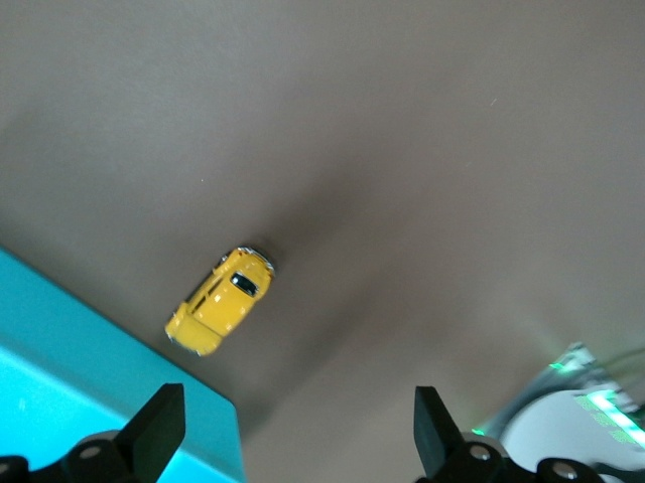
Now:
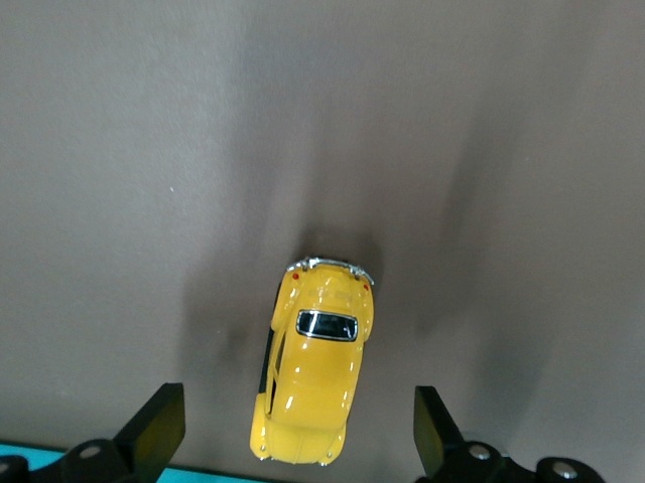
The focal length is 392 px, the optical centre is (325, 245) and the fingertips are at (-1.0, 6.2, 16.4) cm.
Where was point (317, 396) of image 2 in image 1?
[217, 317]
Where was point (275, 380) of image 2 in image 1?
[205, 297]
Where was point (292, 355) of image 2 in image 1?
[220, 290]
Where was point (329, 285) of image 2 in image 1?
[253, 265]
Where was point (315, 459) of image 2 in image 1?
[197, 349]
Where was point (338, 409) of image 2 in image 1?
[225, 327]
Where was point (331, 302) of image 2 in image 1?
[250, 274]
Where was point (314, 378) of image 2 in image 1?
[222, 307]
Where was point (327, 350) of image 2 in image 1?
[237, 295]
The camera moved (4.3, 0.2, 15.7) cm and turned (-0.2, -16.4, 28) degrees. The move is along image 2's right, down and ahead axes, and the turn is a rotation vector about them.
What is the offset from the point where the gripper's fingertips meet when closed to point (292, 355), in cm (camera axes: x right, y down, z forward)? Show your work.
Same point in image 1: (220, 290)
Lens distortion: small
Without the rotation = (220, 290) rotated by (0.2, 16.4, -28) degrees = (362, 304)
Shift in x = 362 - 292 = 70 px
Pixels from centre = 362 - 325 = 37 px
Depth = (focal length * move right - pixels from centre * move ahead) / shift = (392 * 4.3 - 37 * 15.7) / 70 = (1685.6 - 580.9) / 70 = 1104.7 / 70 = 15.8 cm
Right of the camera = (x - centre x) * depth / focal length = (292 - 325) * 15.8 / 392 = -1.3 cm
Down from the camera = (y - centre y) * depth / focal length = (355 - 245) * 15.8 / 392 = 4.4 cm
Offset = (right, down, depth) - fingertips = (-1.3, 4.4, 15.8) - (-1.0, 6.2, 16.4) = (-0.3, -1.8, -0.6) cm
Would the fingertips close on that exact spot? maybe
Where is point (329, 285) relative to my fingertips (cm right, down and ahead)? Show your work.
Same point in image 1: (253, 265)
Lens distortion: small
Without the rotation = (253, 265) rotated by (0.2, 16.4, -28) degrees = (379, 268)
Shift in x = 379 - 329 = 50 px
Pixels from centre = 379 - 325 = 54 px
Depth = (focal length * move right - pixels from centre * move ahead) / shift = (392 * 4.3 - 54 * 15.7) / 50 = (1685.6 - 847.8) / 50 = 837.8 / 50 = 16.8 cm
Right of the camera = (x - centre x) * depth / focal length = (329 - 325) * 16.8 / 392 = 0.2 cm
Down from the camera = (y - centre y) * depth / focal length = (285 - 245) * 16.8 / 392 = 1.7 cm
Offset = (right, down, depth) - fingertips = (0.2, 1.7, 16.8) - (-1.0, 6.2, 16.4) = (1.2, -4.5, 0.4) cm
Would the fingertips close on that exact spot? no
